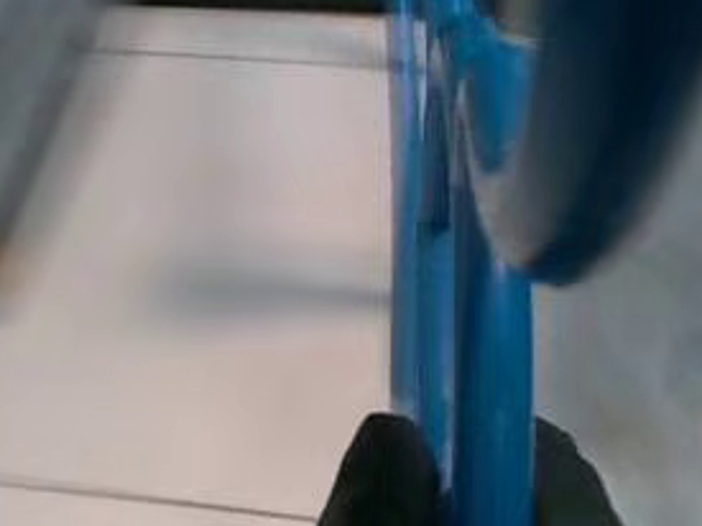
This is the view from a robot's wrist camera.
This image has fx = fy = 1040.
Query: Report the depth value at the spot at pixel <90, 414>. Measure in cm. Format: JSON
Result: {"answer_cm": 91}
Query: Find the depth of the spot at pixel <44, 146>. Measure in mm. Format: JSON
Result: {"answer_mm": 1088}
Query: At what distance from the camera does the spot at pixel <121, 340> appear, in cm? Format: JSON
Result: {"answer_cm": 95}
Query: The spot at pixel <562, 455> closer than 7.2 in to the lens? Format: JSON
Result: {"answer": true}
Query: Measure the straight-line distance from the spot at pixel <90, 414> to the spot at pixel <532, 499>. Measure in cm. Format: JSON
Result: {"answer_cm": 88}
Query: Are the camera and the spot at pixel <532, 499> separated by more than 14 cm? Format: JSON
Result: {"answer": false}
